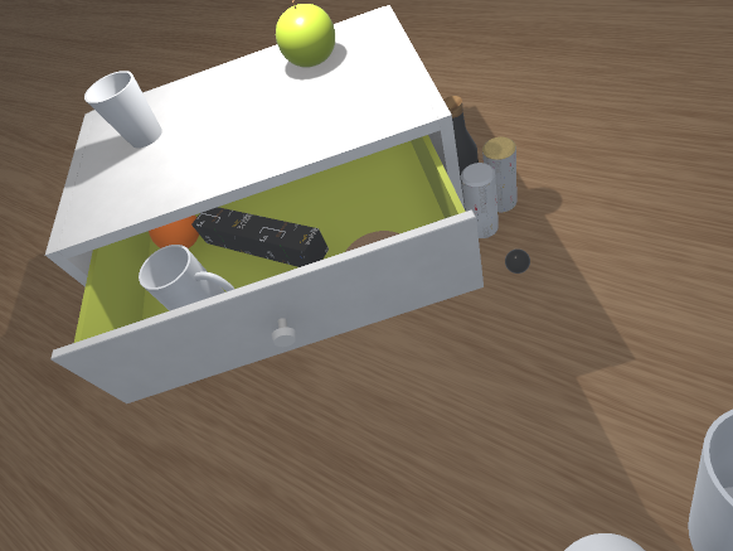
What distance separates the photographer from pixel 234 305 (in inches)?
20.70

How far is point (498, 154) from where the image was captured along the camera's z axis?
0.770 meters

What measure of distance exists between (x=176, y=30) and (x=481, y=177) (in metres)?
1.447

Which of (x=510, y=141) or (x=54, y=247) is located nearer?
(x=54, y=247)

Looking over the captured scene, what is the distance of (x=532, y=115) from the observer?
1.001m

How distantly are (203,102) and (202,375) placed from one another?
401 millimetres

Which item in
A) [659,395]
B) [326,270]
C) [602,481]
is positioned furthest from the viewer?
[659,395]

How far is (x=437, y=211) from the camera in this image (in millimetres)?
686

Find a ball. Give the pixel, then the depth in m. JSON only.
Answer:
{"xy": [517, 261], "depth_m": 0.762}

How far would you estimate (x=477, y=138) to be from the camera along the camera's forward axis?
1002mm

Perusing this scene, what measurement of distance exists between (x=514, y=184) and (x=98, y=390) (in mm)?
807

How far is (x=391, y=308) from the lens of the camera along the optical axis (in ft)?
1.936

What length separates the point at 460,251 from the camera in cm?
53.4

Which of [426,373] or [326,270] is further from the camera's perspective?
[426,373]

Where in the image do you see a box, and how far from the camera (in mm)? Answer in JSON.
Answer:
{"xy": [261, 236], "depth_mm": 679}

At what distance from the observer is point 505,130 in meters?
0.994

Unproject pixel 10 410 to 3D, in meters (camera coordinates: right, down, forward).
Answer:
(-0.638, 0.242, 0.896)

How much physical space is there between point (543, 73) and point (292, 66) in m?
0.622

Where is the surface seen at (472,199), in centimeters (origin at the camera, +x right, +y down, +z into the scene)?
(17.0, -12.1, 77.3)

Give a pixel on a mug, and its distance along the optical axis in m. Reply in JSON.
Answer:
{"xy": [185, 284], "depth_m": 0.590}

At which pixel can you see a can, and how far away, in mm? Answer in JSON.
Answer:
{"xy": [481, 197], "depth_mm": 764}
